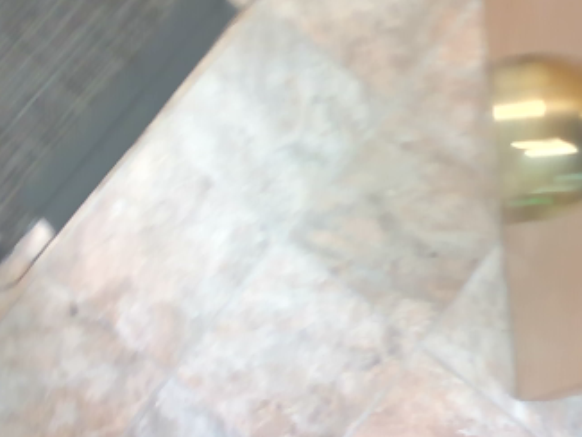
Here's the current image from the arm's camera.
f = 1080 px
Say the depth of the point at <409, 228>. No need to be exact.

roughly 1.2 metres

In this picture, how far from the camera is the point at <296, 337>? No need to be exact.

roughly 1.2 metres

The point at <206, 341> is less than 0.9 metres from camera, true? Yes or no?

no

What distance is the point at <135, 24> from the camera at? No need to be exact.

roughly 1.3 metres

